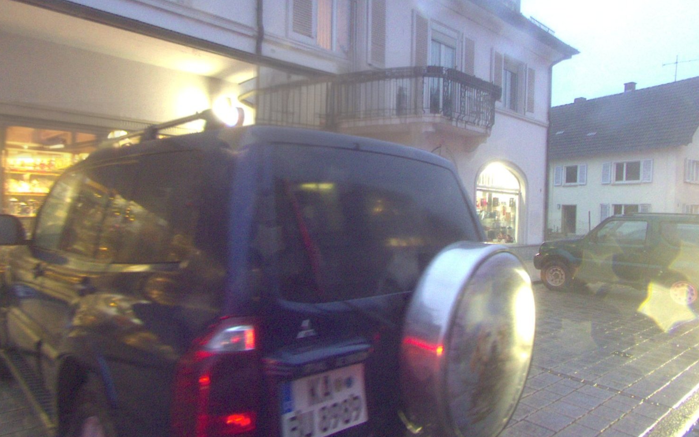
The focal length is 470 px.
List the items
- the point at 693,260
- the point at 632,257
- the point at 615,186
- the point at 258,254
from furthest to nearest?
the point at 615,186
the point at 632,257
the point at 693,260
the point at 258,254

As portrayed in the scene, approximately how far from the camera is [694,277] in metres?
8.23

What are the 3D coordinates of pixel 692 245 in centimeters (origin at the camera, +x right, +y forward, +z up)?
(611, 832, -48)

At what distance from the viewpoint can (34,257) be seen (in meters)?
3.32

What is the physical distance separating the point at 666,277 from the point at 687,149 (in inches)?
853

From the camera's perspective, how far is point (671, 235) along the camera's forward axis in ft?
31.1

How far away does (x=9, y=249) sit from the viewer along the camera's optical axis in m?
3.30

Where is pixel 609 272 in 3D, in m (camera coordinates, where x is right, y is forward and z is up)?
(5.14, 9.25, -1.04)

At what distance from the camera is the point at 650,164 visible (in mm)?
26583

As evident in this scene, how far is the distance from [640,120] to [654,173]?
4043mm

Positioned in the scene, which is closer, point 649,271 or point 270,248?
point 270,248

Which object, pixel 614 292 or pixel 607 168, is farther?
pixel 607 168

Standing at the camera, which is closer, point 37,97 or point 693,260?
point 37,97

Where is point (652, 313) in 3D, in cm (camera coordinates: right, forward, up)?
(504, 775, -152)

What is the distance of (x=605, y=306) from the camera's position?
816cm

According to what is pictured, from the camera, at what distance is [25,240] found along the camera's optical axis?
11.2 feet

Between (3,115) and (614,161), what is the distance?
3049cm

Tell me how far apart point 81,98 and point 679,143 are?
94.4ft

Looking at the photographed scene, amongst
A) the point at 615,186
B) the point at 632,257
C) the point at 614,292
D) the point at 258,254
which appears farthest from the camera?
the point at 615,186

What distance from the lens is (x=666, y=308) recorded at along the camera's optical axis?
8.27 metres

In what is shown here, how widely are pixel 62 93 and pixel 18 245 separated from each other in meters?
4.03

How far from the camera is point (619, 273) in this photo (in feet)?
29.7

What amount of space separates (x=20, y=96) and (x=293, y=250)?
583cm
